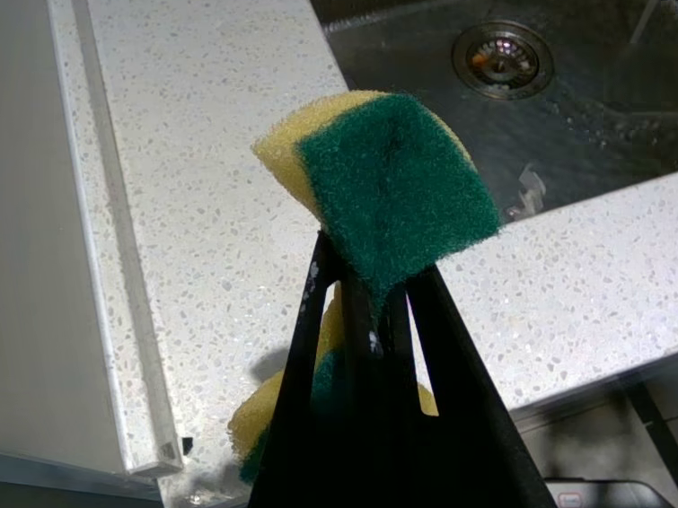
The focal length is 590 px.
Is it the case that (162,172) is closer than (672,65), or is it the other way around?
(162,172)

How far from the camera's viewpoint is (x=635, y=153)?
550 mm

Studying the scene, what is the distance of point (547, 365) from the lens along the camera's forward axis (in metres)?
0.25

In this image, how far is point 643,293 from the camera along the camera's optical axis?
27.2 cm

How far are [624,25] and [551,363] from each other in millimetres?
513

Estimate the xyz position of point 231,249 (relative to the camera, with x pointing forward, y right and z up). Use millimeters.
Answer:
(267, -49, 2)

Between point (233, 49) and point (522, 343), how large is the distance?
0.21 meters

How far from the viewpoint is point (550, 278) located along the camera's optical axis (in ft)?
0.89

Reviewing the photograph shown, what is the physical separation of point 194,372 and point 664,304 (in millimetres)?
210

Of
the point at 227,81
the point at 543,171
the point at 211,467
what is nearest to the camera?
the point at 211,467

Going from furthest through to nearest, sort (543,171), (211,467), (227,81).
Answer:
(543,171) → (227,81) → (211,467)

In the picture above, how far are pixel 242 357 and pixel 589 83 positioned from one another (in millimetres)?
492

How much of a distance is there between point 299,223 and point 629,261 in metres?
0.15

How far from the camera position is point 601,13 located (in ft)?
2.06

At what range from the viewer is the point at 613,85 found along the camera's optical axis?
0.59 m

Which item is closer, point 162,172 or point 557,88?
point 162,172

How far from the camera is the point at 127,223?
10.76 inches

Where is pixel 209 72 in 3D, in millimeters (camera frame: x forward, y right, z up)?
(313, -69, 97)

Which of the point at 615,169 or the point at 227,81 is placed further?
the point at 615,169

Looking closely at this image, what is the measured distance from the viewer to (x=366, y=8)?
602mm

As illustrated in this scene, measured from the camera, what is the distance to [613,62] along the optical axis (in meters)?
0.60

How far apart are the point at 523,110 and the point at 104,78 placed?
392 mm

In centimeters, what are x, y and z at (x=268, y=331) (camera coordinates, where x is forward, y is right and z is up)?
(25.1, -3.0, -3.3)
